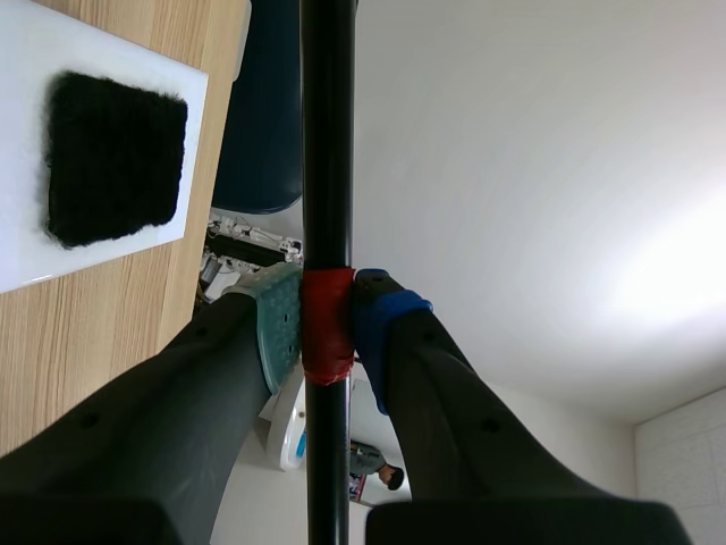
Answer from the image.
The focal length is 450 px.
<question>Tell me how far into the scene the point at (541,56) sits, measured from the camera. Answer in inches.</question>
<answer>about 45.3 in</answer>
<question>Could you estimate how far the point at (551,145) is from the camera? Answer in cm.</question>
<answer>about 133.4 cm</answer>
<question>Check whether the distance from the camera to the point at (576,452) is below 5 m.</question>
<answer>yes</answer>
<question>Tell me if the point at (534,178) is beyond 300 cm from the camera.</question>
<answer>no</answer>
